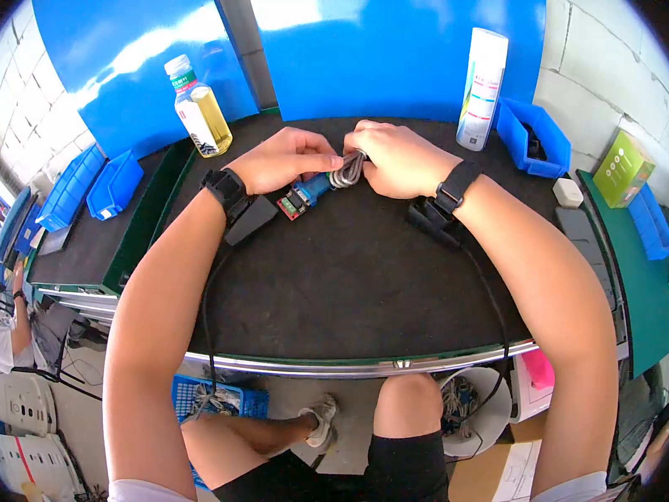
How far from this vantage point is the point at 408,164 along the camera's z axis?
0.254 metres

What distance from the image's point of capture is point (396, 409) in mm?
418

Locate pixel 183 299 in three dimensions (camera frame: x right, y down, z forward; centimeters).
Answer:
(-15.2, 4.9, 22.3)

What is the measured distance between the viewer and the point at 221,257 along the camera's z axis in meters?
0.278

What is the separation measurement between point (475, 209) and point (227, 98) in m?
0.480

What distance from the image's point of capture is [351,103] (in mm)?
402

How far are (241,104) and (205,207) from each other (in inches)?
11.51

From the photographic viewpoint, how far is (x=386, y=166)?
0.265m

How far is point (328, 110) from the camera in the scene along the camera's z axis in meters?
0.413

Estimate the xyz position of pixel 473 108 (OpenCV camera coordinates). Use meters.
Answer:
(0.205, -0.207, 0.293)

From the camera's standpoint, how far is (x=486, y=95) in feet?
0.870

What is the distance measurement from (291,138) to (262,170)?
0.063 metres

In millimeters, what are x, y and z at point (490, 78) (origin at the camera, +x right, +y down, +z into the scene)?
(215, -234, 242)

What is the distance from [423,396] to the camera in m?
0.410

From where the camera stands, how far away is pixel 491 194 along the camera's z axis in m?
0.201
